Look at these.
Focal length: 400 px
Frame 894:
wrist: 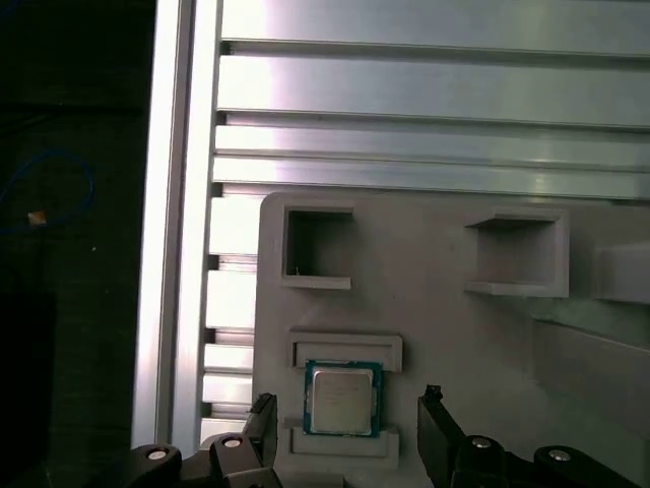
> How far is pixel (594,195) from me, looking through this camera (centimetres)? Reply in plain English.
The depth of pixel (594,195) is 21.7cm.
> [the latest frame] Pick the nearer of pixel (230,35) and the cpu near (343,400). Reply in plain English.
Pixel (230,35) and the cpu near (343,400) differ in depth, and the closer of them is the cpu near (343,400).
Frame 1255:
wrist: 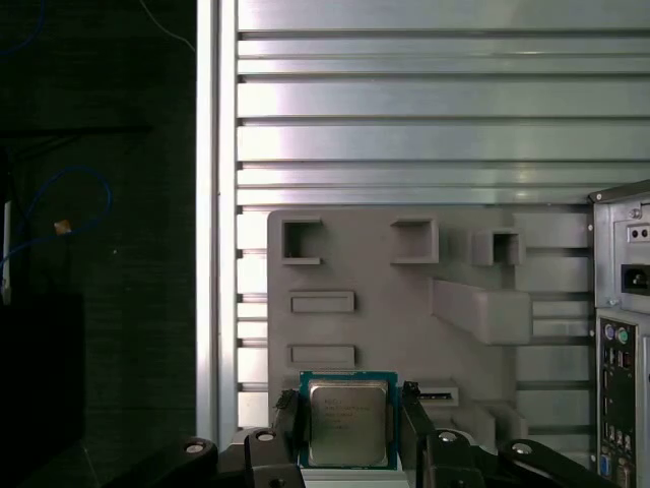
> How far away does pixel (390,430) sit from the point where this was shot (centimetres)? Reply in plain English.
The camera is separated from pixel (390,430) by 15.1cm.
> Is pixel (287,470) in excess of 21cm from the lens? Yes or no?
No.
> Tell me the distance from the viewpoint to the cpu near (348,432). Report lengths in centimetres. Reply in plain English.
The cpu near (348,432) is at a depth of 14.9cm.
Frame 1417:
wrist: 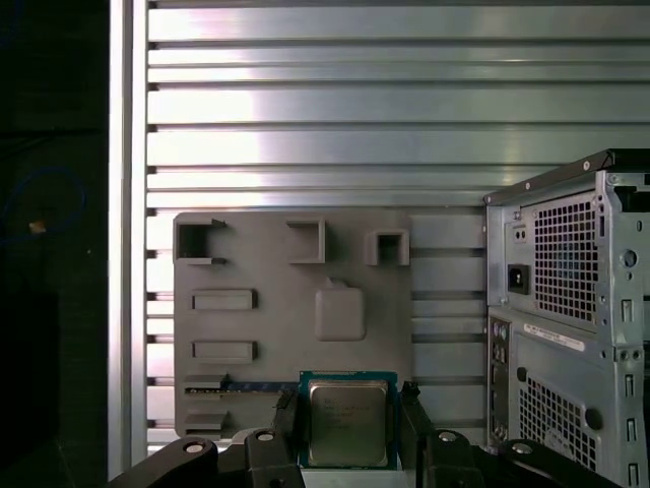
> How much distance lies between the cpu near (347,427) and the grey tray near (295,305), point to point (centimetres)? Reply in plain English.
The Euclidean distance from the cpu near (347,427) to the grey tray near (295,305) measures 22.4cm.
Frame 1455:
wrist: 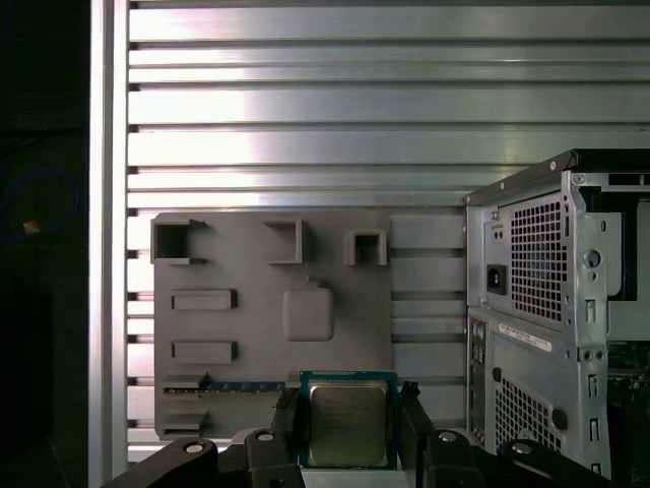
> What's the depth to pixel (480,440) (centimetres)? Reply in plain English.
The camera is separated from pixel (480,440) by 33.3cm.
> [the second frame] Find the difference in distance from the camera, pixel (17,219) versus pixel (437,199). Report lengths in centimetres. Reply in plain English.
Along the optical axis, pixel (17,219) is offset behind pixel (437,199) by 87.8cm.
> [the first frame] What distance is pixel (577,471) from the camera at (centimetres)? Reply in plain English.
The range from the camera to pixel (577,471) is 9.4cm.
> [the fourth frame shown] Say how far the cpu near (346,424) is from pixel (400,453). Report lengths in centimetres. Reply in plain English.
The distance of the cpu near (346,424) from pixel (400,453) is about 2.2cm.
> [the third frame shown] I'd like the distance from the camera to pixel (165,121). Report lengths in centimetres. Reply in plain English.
Pixel (165,121) has a depth from the camera of 38.4cm.
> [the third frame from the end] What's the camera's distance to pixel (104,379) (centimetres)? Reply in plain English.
Pixel (104,379) has a depth from the camera of 121.9cm.
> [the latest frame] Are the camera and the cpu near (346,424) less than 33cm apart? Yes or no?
Yes.
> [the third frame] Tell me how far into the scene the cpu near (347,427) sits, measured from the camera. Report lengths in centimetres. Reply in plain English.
Measured from the camera, the cpu near (347,427) is 15.0cm away.
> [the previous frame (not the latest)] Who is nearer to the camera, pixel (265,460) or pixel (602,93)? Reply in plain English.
In the comparison between pixel (265,460) and pixel (602,93), the closer to the camera is pixel (265,460).
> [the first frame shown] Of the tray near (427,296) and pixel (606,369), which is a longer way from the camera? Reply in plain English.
Between the tray near (427,296) and pixel (606,369), the more distant from the lens is the tray near (427,296).
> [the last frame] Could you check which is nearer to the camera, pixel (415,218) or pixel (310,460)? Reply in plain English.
Of pixel (415,218) and pixel (310,460), the lower depth value goes to pixel (310,460).
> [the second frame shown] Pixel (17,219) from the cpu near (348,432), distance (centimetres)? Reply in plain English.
The distance from pixel (17,219) to the cpu near (348,432) is 146.5cm.
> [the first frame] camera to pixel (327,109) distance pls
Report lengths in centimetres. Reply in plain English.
The depth at pixel (327,109) is 22.2cm.
